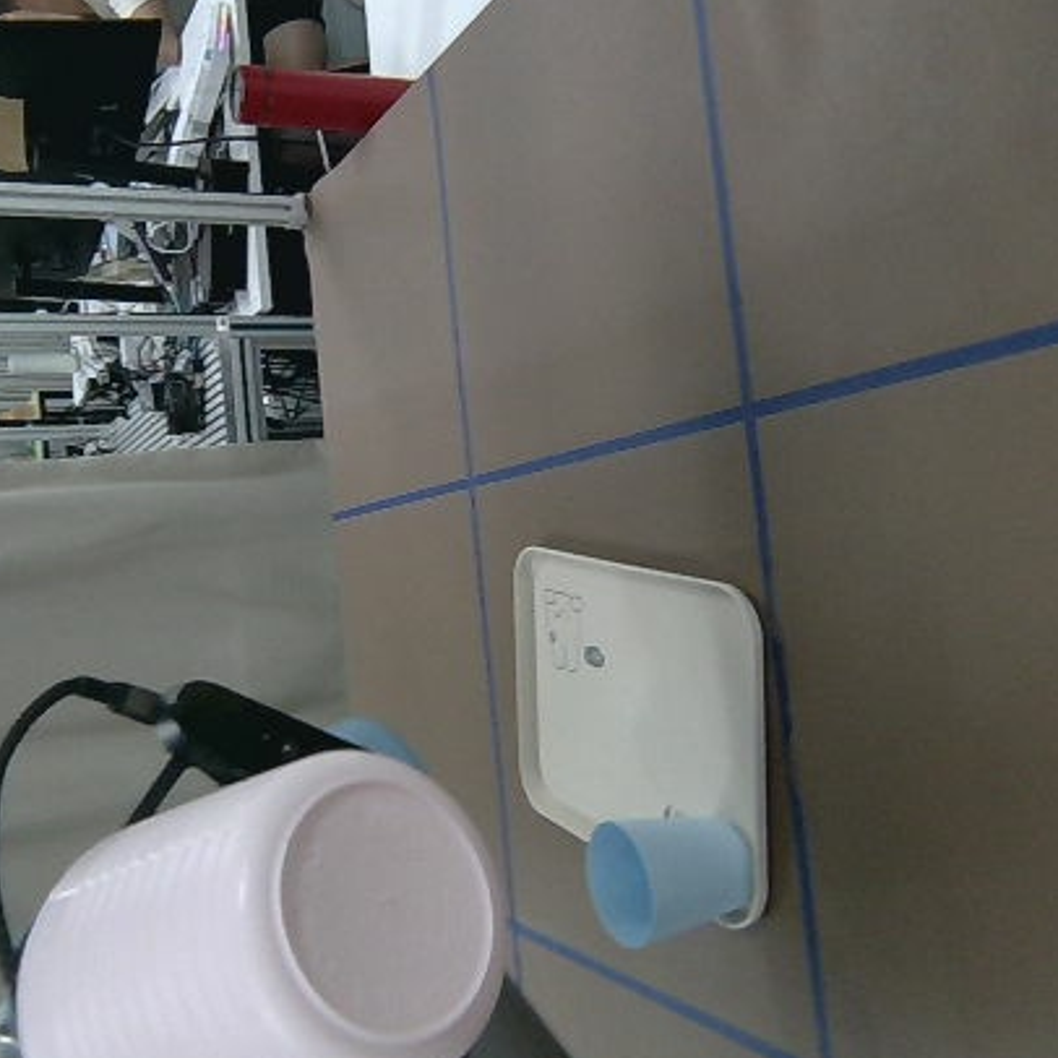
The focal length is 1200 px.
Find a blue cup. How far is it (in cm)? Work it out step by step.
Location: (663, 876)
Edge pixels: (590, 883), (751, 883)
Size in the image = 751 − 590 = 161 px
Physical size ≈ 10.0 cm
Depth = focal length × physical size / size in the image = 1200 × 10.0 / 161 = 74.5 cm
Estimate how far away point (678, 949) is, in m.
0.844
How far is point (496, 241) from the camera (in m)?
1.048
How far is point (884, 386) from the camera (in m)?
0.642
